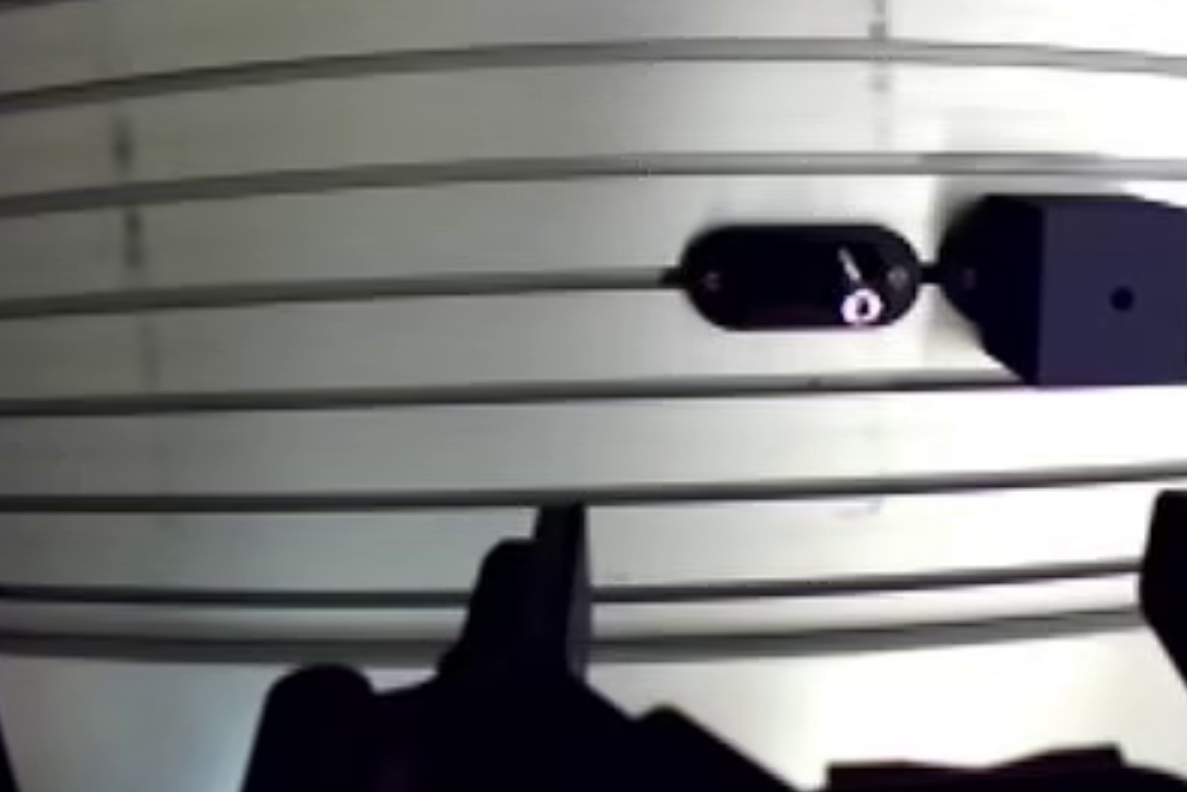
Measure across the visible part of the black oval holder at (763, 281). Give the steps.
True size ≈ 4.7 cm
Edge pixels: (796, 224), (796, 329)
Apparent size = 329 − 224 = 105 px
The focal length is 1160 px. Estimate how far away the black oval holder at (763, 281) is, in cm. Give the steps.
Distance from the camera = focal length × true size / apparent size = 1160 × 4.7 / 105 = 51.9 cm
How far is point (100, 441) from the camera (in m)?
0.517
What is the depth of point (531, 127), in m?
0.492
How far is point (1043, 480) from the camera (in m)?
0.545
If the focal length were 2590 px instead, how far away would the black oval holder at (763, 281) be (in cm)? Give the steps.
Distance from the camera = focal length × true size / apparent size = 2590 × 4.7 / 105 = 115.9 cm
